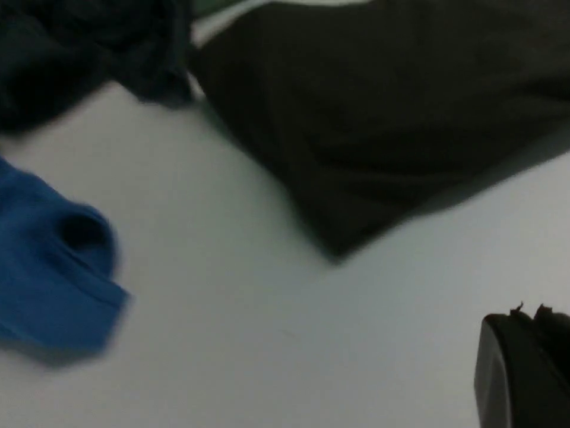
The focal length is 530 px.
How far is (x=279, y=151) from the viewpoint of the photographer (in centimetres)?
44.5

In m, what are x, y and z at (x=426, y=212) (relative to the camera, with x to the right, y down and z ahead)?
(0.112, -0.001, 0.419)

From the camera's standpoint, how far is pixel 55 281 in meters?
0.442

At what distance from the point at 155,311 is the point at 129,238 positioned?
78mm

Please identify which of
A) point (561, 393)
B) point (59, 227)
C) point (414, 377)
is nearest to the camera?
point (561, 393)

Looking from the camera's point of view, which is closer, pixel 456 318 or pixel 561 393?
pixel 561 393

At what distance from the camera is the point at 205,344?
0.406m

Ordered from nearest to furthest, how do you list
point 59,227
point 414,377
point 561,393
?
point 561,393 → point 414,377 → point 59,227

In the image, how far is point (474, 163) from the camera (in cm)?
40.8

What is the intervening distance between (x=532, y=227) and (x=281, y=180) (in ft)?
0.675

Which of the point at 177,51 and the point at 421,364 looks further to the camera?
the point at 177,51

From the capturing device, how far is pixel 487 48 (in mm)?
462

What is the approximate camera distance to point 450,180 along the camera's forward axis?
406 mm

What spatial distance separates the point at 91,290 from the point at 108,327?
3.4 centimetres

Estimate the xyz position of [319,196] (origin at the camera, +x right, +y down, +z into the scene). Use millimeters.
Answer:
(26, -14, 414)

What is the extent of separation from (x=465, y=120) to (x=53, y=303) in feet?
1.157

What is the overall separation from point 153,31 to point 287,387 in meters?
0.395

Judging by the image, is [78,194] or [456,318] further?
[78,194]

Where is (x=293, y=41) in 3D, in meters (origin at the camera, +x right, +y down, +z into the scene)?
(0.008, -0.153, 0.480)

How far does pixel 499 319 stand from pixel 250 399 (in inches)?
11.65

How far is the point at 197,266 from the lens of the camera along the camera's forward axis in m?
0.445

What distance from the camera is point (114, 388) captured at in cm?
40.7

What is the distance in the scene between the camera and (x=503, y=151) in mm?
409
